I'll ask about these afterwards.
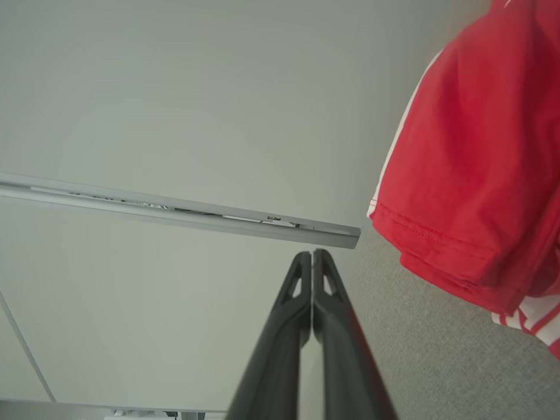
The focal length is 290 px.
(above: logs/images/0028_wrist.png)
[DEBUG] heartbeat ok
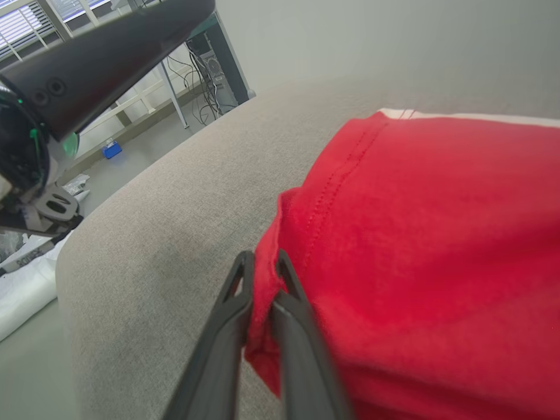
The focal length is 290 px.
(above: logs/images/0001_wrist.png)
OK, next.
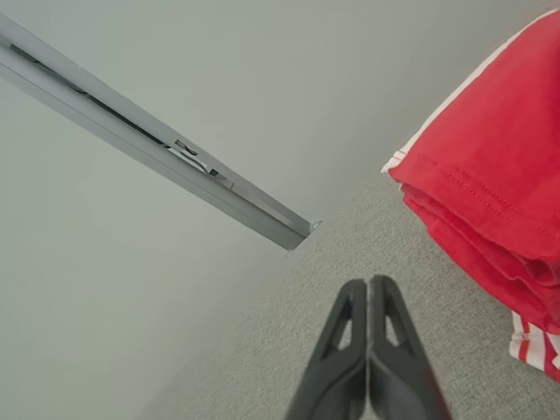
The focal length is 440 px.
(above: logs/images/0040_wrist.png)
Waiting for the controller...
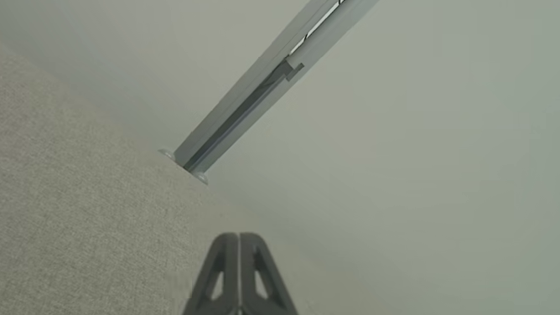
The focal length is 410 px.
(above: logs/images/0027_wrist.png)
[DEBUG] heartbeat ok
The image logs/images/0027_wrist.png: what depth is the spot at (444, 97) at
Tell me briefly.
Roughly 746 millimetres.
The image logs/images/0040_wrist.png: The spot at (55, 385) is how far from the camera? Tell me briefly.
The spot at (55, 385) sits about 1035 millimetres away.
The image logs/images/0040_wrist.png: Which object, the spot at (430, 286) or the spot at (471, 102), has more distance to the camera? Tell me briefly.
The spot at (430, 286) lies farther out.
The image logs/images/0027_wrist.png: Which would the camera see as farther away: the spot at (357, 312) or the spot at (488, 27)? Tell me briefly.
The spot at (488, 27), I'd say.
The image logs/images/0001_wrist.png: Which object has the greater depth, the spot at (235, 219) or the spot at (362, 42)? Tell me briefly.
The spot at (362, 42) is farther.
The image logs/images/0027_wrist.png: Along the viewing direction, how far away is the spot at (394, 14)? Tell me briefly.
680 millimetres from the camera.
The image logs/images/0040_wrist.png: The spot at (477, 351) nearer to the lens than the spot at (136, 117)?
yes
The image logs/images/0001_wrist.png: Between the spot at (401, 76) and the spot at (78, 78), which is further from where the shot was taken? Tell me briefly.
The spot at (401, 76) is further away.
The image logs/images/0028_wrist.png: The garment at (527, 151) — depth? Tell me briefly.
113 millimetres or so.
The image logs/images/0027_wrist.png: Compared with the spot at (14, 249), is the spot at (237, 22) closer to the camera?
no
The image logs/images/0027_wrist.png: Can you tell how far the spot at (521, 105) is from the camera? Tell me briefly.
763 millimetres.
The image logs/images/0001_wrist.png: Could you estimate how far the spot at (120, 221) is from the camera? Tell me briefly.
It's roughly 352 millimetres from the lens.
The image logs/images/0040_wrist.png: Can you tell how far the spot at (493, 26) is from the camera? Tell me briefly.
Around 611 millimetres.
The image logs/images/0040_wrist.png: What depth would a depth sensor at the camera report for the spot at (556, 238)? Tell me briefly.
132 millimetres from the camera.
